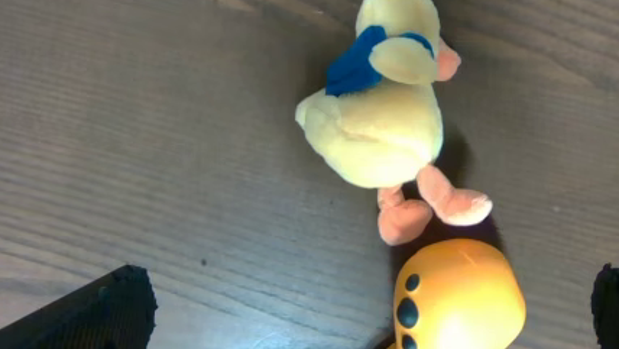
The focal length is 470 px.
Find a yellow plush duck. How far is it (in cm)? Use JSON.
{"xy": [369, 119], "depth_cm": 22.8}
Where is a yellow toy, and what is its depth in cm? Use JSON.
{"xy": [459, 313], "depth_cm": 21.7}
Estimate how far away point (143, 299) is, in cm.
9.5
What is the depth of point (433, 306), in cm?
21.9
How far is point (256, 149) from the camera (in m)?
0.285
